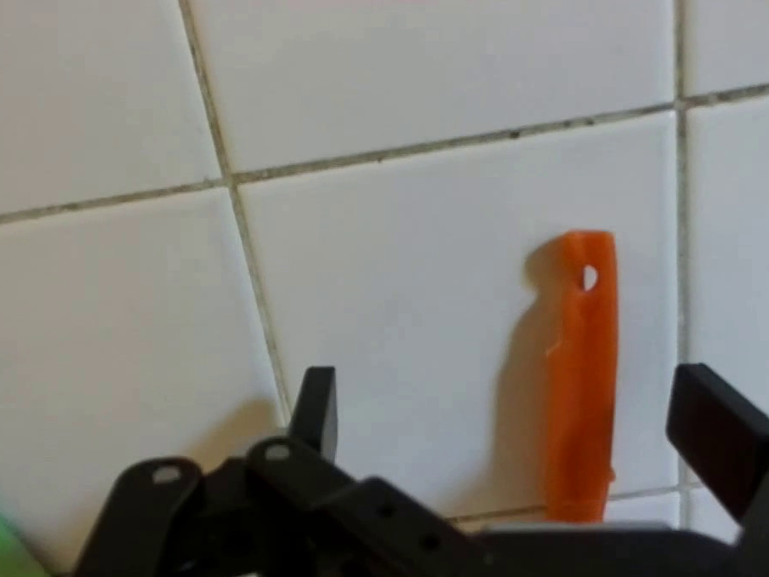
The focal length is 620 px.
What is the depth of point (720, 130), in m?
0.151
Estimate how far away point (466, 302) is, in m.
0.165
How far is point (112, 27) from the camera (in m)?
0.143
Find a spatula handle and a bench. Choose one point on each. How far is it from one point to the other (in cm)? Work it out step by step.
Spatula handle: pixel (583, 383), depth ≈ 16.2 cm
Bench: pixel (394, 282), depth ≈ 16.4 cm
Offset across the image ≈ 5.6 cm
Depth offset = 16.4 - 16.2 = 0.2 cm
Straight-line distance = √(offset across the image² + depth offset²) = √(5.6² + 0.2²) = 5.6 cm
